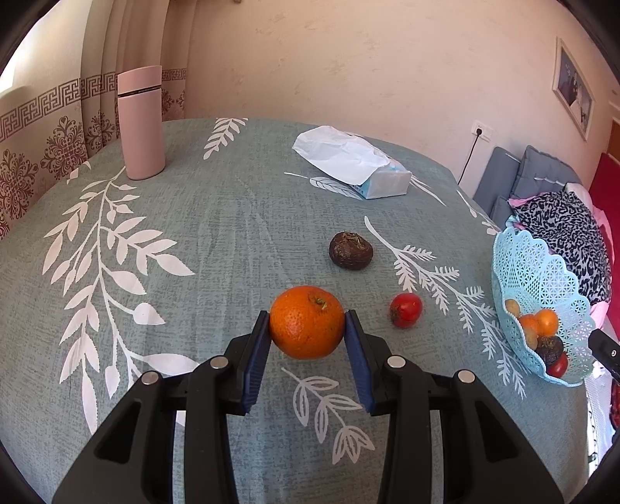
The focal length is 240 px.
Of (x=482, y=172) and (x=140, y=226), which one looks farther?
(x=482, y=172)

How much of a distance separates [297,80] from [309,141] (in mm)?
768

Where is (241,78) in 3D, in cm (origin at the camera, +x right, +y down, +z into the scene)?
(-27.1, -73.5, 75.9)

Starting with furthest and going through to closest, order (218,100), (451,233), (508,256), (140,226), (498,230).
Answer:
(218,100) > (498,230) > (451,233) > (508,256) > (140,226)

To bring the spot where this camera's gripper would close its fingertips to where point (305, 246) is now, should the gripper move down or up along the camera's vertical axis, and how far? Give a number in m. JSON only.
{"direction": "up", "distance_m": 0.044}

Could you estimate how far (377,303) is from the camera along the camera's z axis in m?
0.188

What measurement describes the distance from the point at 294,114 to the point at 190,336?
39.78 inches

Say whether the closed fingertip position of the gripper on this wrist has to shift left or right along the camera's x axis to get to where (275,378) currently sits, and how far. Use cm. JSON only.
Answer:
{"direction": "left", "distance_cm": 1.9}

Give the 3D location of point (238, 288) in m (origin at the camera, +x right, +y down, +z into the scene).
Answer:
(-0.052, 0.024, 0.175)

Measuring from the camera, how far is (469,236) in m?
0.302

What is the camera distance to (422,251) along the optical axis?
0.251m

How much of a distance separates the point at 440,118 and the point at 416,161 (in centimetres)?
82.0

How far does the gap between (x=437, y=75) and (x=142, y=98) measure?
4.024ft

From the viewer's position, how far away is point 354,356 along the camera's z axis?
0.094 m

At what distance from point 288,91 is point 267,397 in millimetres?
1046

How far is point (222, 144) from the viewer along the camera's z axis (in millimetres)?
356

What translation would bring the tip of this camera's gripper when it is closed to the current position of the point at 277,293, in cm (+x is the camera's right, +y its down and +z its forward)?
(-2.2, -0.7, 4.8)

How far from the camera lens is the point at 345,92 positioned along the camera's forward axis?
849 millimetres

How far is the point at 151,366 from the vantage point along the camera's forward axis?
115mm

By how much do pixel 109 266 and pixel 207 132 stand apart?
12.73 inches

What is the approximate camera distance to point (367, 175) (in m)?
0.270

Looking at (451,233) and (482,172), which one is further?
(482,172)

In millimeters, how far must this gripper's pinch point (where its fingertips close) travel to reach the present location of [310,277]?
68

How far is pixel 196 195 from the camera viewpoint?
24.8 cm

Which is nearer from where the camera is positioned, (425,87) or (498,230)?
(498,230)

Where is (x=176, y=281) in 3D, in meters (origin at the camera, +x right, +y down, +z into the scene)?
(-0.102, 0.020, 0.166)

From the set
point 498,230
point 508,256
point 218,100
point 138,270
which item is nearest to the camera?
point 138,270
